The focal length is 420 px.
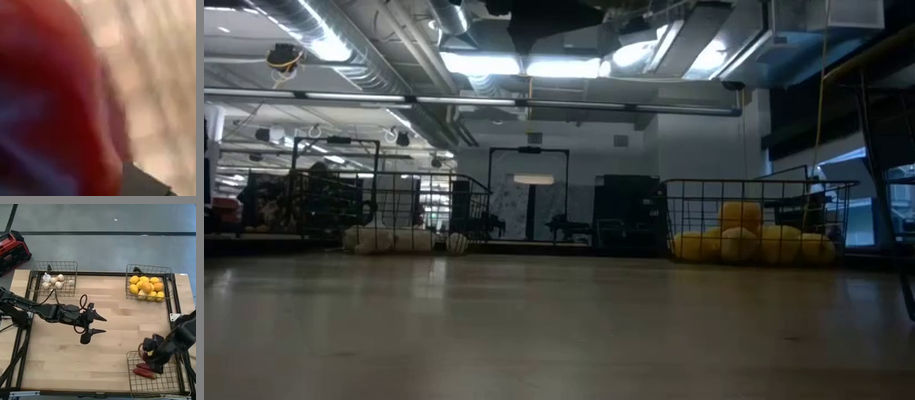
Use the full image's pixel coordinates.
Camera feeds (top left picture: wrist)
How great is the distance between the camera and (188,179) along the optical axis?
0.27 meters

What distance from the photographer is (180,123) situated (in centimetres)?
26.1

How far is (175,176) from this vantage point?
0.27m

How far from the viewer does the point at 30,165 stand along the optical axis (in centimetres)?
7.0

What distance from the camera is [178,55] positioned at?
0.26 meters

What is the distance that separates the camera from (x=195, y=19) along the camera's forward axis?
0.25 m

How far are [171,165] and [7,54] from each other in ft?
0.72

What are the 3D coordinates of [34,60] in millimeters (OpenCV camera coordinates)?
(-9, -5, 60)

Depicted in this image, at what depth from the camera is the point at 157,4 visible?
0.25 meters

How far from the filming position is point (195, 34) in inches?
9.92

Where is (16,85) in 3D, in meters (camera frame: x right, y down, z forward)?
(-0.012, -0.002, 0.061)

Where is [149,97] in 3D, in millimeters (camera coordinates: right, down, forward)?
(28, -1, 261)

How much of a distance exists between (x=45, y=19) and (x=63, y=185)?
0.03 metres

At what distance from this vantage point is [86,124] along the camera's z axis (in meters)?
0.07
